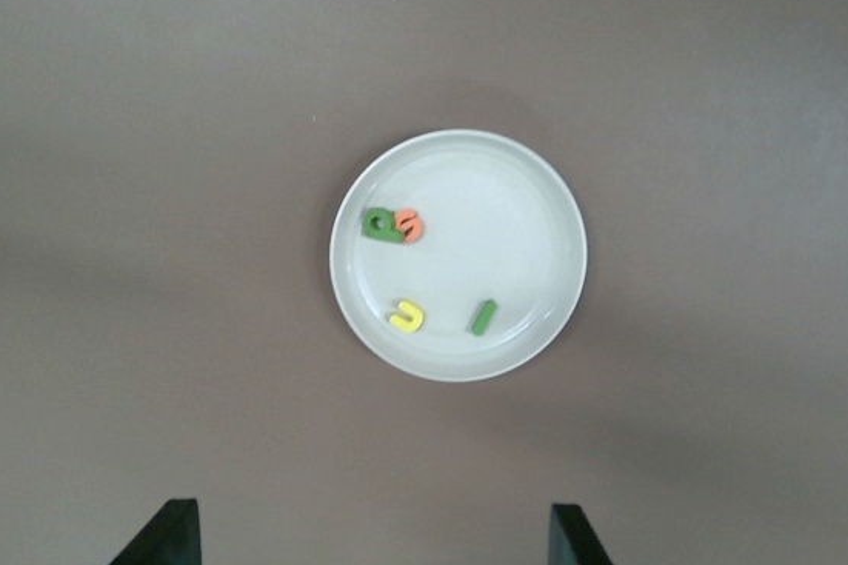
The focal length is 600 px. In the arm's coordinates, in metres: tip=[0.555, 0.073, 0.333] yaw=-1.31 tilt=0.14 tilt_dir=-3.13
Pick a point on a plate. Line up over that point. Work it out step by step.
Plate: at (485, 285)
Going straight down, the gripper lands at: (415, 273)
Gap right in the picture ≈ 0.056 m
Gap up in the picture ≈ -0.011 m
Picture right, in the arm's axes = (cos(yaw), sin(yaw)) = (cos(-1.31), sin(-1.31)) = (0.258, -0.966)
Picture up, in the arm's axes = (-sin(yaw), cos(yaw)) = (0.966, 0.258)
Move = gap right × picture right + gap up × picture up = 0.056 × (0.258, -0.966) + (-0.011) × (0.966, 0.258) = (0.004, -0.057) m
New position = tip + move = (0.555, 0.073) + (0.004, -0.057) = (0.559, 0.016) m
Length of the move = √(0.004² + (-0.057)²) = 0.057 m
Lined up to begin with (within 0.02 m)? 0.057 ≥ 0.02, so no
